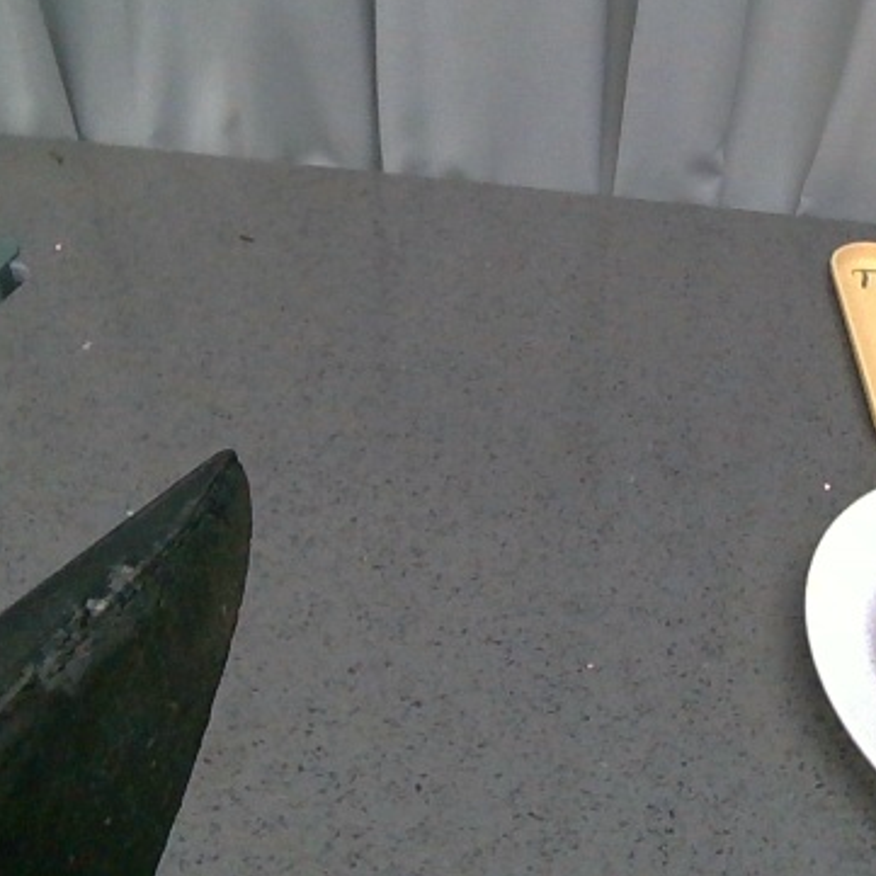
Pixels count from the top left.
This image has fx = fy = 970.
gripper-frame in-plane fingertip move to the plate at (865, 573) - Right 12.3 centimeters / down 24.2 centimeters.
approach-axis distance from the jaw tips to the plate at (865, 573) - 22.7 centimeters.
